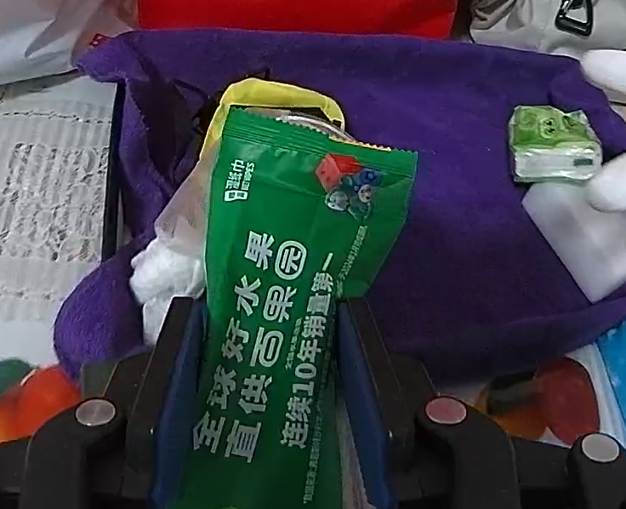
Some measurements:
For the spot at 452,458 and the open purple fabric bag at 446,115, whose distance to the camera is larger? The open purple fabric bag at 446,115
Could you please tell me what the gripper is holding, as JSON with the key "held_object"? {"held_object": "green wet-wipe packet"}
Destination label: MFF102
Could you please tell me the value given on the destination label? The destination label reads MFF102.
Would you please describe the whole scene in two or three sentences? A dark two-jawed gripper holds a green packet with white Chinese writing over a purple cloth item. A small green and white pack lies on the right side of the cloth, and something with a yellow edge is behind the held packet. Part of a red item is visible at the top, and the surface underneath has a printed pattern that includes red and orange round shapes.
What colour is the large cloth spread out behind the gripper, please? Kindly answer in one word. Purple
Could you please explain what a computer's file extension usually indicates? A file extension usually indicates the type or format of a file, such as .txt for plain text.
